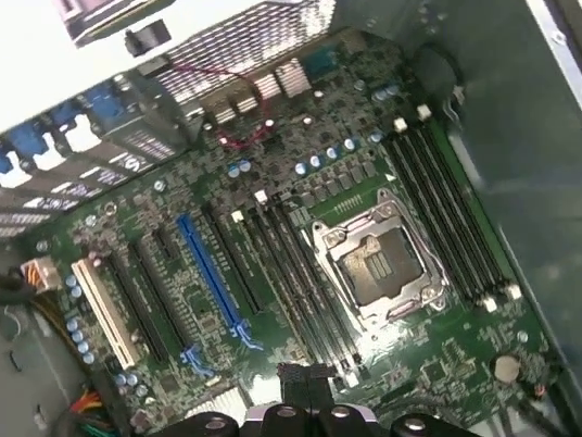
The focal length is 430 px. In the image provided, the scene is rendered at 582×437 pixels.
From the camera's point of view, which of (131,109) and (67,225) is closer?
(131,109)

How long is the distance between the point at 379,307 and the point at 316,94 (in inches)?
6.60

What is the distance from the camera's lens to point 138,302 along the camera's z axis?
321mm

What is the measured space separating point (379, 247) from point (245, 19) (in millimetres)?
188

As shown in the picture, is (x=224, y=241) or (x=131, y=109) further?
(x=224, y=241)

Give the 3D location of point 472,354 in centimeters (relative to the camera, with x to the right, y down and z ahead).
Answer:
(14.1, 10.6, 33.2)

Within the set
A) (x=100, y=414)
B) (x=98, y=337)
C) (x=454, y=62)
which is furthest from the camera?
(x=98, y=337)

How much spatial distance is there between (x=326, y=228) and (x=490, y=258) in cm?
12.8

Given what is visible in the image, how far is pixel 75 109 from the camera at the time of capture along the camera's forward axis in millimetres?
210

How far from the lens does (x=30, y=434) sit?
0.818 ft

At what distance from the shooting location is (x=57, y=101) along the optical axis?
0.175m

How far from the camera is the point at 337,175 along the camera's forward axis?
329mm

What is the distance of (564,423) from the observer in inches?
13.72

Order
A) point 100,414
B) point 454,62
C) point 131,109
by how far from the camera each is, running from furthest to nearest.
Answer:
point 100,414 > point 454,62 > point 131,109

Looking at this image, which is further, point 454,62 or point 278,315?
point 278,315

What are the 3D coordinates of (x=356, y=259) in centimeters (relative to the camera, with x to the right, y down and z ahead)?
(5.0, 3.1, 32.8)

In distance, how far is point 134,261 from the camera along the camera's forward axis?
0.325m

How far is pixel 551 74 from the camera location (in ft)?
0.630

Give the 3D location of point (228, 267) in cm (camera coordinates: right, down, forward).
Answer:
(-4.8, 3.8, 32.7)

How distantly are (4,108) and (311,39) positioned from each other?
19.2 cm

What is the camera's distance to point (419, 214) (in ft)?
1.084

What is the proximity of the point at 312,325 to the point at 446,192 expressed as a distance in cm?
14.5

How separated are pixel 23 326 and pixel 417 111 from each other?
313 mm
